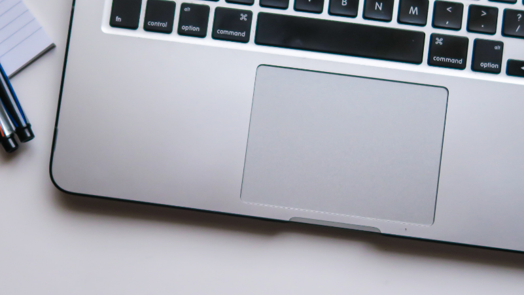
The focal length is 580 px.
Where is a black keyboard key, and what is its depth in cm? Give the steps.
Pixel: (339, 38)
Edge pixels: (256, 27), (422, 48)
Size in the image = sqrt((422 - 256)^2 + (48 - 27)^2) = 167 px
Real size: about 9.4 cm
Distance from the camera = focal length * real size / size in the image = 580 * 9.4 / 167 = 32.6 cm
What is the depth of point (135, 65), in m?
0.327
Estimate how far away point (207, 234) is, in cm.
35.3
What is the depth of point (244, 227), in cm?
35.4
